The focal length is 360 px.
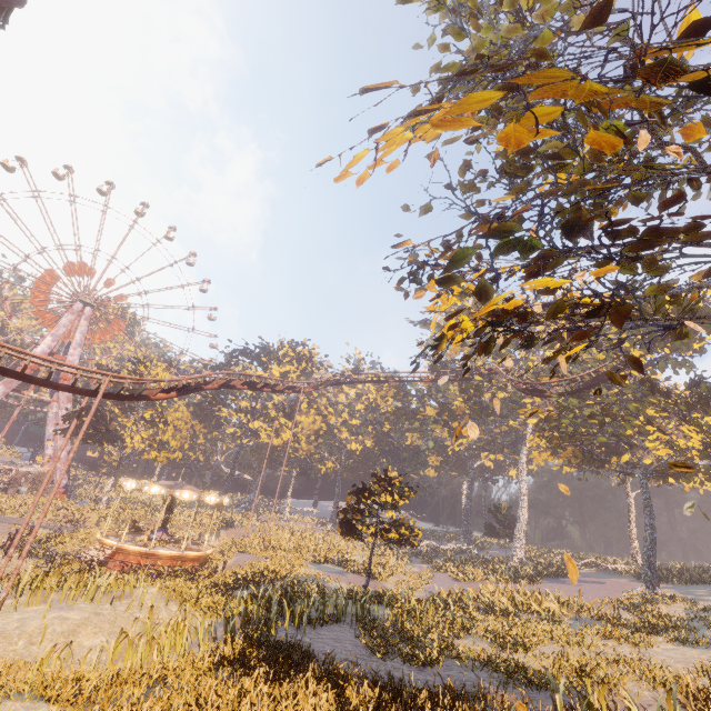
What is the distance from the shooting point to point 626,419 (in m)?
23.5

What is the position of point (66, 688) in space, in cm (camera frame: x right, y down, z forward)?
(-619, 711, 760)

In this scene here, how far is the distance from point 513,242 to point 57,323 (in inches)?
2627

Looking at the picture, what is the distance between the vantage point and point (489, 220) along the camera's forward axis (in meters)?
6.59

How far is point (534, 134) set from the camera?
2.79 meters

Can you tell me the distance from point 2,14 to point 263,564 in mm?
30112

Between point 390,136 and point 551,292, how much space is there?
3788 millimetres

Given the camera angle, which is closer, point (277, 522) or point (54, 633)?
point (54, 633)

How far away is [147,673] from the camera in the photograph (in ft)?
26.6

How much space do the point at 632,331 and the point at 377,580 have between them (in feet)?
86.0

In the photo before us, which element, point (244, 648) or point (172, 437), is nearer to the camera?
point (244, 648)

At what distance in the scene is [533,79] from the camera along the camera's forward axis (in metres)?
3.01

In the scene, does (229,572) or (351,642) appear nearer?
(351,642)

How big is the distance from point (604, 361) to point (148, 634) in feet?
101

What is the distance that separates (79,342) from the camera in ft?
168

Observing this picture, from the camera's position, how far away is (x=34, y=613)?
1302cm

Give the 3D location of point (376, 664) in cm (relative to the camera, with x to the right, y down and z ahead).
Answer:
(56, 843, 969)

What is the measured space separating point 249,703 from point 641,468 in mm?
28651

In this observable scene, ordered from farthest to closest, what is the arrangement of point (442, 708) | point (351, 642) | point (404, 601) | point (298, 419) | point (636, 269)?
point (298, 419)
point (404, 601)
point (351, 642)
point (442, 708)
point (636, 269)

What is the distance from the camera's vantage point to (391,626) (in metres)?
13.7

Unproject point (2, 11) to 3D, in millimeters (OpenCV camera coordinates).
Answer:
(-11875, -11576, 11969)

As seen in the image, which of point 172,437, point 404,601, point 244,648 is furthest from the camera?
point 172,437

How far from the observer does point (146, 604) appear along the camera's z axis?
15594 mm
